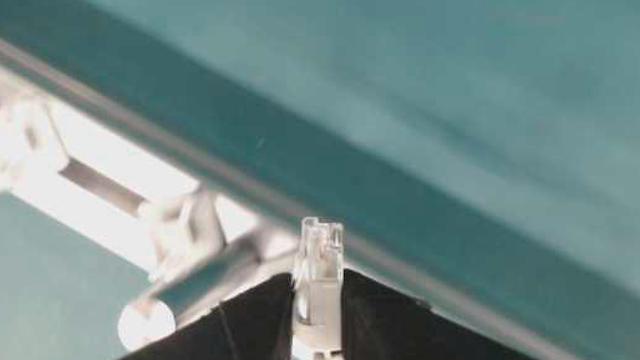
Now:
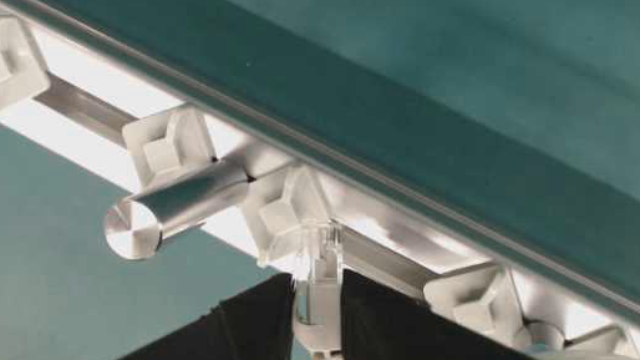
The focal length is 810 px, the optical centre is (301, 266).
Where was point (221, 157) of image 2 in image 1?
[231, 241]
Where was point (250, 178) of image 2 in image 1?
[261, 260]
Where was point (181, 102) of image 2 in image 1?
[194, 184]
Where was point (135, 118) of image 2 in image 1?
[150, 200]
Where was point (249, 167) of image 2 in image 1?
[260, 250]
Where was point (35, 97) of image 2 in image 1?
[55, 171]
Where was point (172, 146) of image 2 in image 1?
[186, 227]
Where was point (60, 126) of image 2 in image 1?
[77, 201]
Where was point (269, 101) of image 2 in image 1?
[279, 178]
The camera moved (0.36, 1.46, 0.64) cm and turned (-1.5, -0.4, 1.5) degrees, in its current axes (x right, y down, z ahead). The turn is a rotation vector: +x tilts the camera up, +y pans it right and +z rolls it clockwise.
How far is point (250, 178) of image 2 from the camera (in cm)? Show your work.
Same point in image 1: (261, 260)
Lens distortion: small
With the camera's turn undone = (261, 260) rotated by (1.5, 0.4, -1.5) degrees = (266, 240)
Shift in y = 240 - 178 = 62 px
Pixels from centre = 240 - 266 = -26 px
Depth = (focal length × move down - pixels from centre × move ahead) / shift = (810 × 1.46 - (-26) × 0.64) / 62 = (1182.6 - (-16.64)) / 62 = 1199.24 / 62 = 19.3 cm
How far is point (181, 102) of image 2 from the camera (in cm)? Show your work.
Same point in image 1: (194, 184)
Lens distortion: small
With the camera's turn undone = (194, 184) rotated by (1.5, 0.4, -1.5) degrees = (197, 165)
Shift in y = 165 - 102 = 63 px
Pixels from centre = 165 - 266 = -101 px
Depth = (focal length × move down - pixels from centre × move ahead) / shift = (810 × 1.46 - (-101) × 0.64) / 63 = (1182.6 - (-64.64)) / 63 = 1247.24 / 63 = 19.8 cm
